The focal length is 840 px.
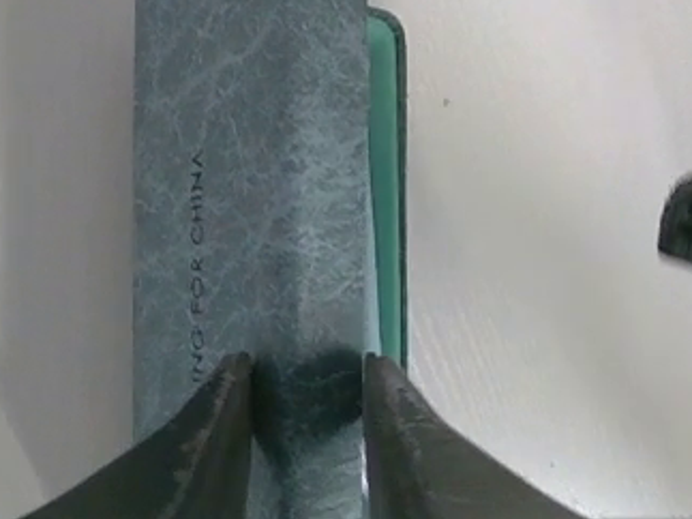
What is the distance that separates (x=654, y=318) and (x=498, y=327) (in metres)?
0.084

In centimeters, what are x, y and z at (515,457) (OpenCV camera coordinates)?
(5.8, 6.8, 28.6)

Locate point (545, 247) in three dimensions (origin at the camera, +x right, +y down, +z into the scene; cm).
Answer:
(7.0, -0.4, 29.5)

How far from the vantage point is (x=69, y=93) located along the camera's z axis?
202 mm

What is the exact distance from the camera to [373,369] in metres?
0.136

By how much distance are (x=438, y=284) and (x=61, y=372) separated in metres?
0.121

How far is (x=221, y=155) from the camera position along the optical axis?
0.518ft

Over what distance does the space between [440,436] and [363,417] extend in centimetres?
4.1

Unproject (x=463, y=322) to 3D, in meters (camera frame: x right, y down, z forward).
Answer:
(0.038, 0.021, 0.274)

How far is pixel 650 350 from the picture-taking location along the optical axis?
328 millimetres

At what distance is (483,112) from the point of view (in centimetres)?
28.0

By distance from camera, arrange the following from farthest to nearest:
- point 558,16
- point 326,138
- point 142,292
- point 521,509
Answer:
1. point 558,16
2. point 142,292
3. point 326,138
4. point 521,509

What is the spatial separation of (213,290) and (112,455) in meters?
0.072

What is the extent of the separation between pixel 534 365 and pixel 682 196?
0.475ft

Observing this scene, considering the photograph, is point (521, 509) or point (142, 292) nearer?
point (521, 509)

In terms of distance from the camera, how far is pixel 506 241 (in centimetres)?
28.5

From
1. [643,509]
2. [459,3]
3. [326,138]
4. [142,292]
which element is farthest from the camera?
[643,509]

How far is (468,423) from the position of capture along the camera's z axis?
274 millimetres

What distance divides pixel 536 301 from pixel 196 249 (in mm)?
161

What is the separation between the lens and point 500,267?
11.14 inches

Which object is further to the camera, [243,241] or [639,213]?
[639,213]

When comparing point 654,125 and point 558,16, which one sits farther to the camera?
point 654,125

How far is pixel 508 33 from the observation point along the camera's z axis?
28.7 centimetres
